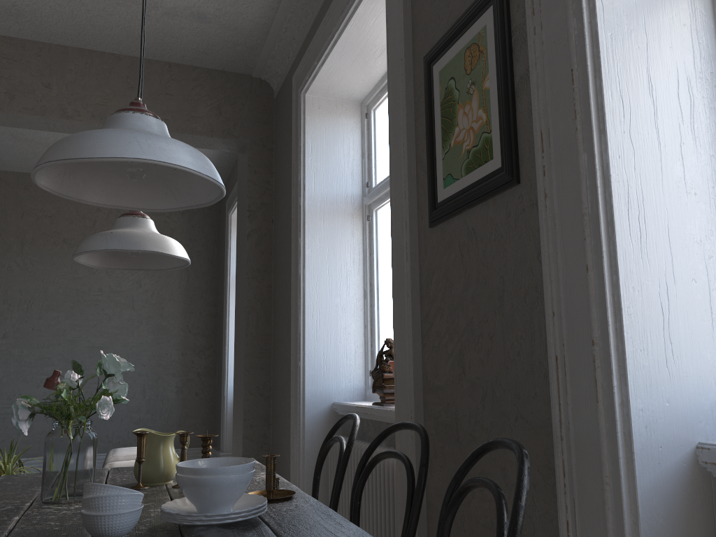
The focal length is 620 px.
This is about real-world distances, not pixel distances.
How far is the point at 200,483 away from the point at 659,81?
53.6 inches

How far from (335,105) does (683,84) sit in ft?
8.89

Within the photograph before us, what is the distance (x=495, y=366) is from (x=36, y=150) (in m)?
5.97

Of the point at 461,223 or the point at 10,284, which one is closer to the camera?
the point at 461,223

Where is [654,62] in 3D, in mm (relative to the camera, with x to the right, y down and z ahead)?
(612, -468, 1407)

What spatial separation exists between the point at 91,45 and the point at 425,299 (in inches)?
134

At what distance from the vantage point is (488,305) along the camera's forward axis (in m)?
1.73

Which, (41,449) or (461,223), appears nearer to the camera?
(461,223)

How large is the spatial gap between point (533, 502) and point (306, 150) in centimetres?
272

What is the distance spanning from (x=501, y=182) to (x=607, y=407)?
0.68 m

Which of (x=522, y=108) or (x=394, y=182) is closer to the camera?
(x=522, y=108)

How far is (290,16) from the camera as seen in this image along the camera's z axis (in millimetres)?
3880

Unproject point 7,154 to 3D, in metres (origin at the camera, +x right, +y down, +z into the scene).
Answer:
(-3.78, -1.14, 6.21)

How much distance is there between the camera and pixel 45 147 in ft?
19.8

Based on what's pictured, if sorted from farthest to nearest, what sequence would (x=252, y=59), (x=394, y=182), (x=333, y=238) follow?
(x=252, y=59)
(x=333, y=238)
(x=394, y=182)

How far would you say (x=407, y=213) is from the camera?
7.20 ft

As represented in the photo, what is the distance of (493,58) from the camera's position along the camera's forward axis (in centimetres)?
175

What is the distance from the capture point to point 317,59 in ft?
11.4

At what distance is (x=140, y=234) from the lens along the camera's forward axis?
200cm

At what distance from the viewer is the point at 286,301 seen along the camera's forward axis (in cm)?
406

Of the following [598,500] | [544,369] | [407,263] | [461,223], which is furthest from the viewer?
[407,263]

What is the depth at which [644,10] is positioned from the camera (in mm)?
1424

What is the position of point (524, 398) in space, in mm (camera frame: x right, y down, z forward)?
(351, 327, 1554)
